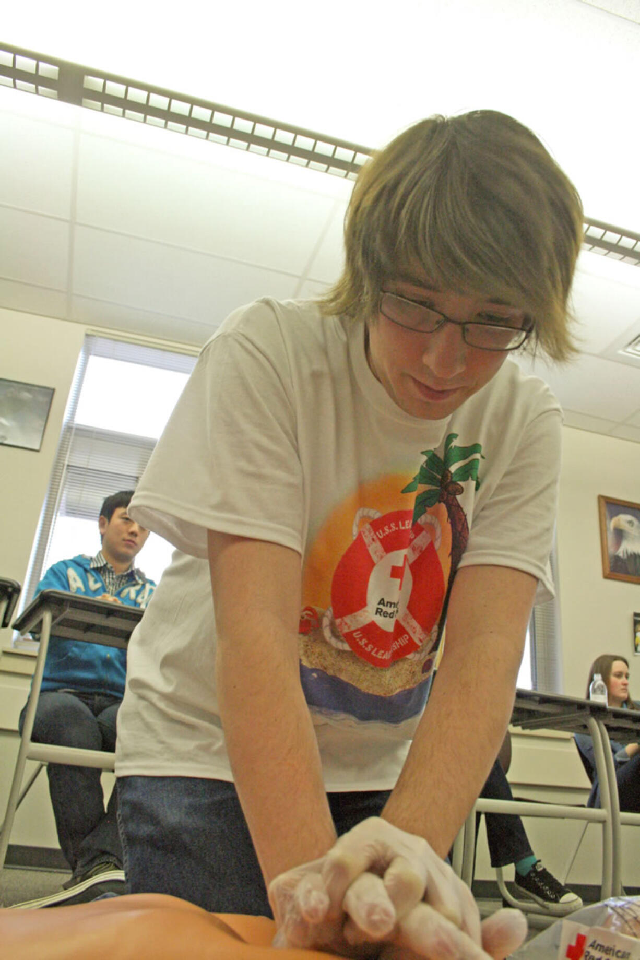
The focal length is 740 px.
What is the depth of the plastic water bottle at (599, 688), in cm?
374.6
